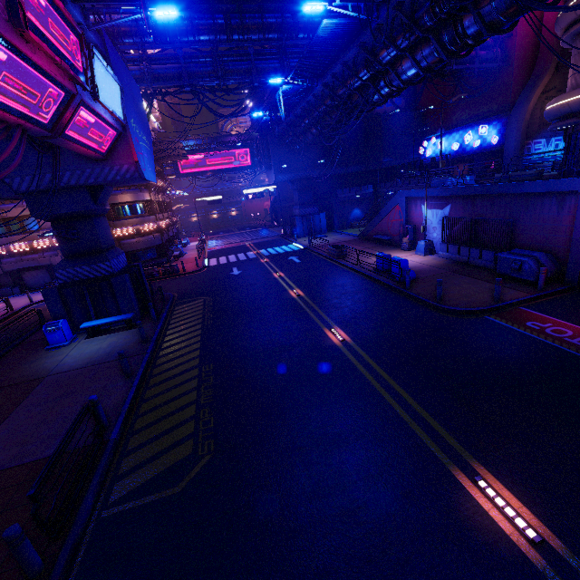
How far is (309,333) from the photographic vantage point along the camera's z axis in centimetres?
1265

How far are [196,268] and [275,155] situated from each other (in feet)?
54.9

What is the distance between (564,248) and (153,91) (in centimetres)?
2716

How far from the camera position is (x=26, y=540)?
4934 millimetres

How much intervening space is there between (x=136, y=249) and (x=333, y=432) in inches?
1141

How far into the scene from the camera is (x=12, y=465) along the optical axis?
7.55 metres

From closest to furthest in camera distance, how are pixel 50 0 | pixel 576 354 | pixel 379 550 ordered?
1. pixel 379 550
2. pixel 50 0
3. pixel 576 354

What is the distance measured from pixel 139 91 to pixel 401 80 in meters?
16.0

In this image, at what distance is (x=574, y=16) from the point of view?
617 inches

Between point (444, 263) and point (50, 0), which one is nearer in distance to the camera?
point (50, 0)

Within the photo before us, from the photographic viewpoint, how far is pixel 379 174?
4059cm

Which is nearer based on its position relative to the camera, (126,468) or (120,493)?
(120,493)

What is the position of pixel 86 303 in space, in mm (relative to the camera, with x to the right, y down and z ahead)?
(-10896, 704, 15531)

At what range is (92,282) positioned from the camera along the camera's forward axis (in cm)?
1566

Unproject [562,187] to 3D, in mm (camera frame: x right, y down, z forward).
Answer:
(12127, -4580, 12914)

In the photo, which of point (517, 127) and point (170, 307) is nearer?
point (170, 307)

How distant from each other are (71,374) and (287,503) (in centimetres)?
1055

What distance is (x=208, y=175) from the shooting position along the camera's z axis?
53.4 meters

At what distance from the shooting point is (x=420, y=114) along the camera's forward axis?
3622cm

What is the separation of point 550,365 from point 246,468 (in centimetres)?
919

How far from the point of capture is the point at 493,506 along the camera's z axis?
5312mm

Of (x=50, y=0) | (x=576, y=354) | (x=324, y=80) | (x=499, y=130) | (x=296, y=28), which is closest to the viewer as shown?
(x=50, y=0)

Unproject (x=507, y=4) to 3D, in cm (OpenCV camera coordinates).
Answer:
(721, -950, 963)
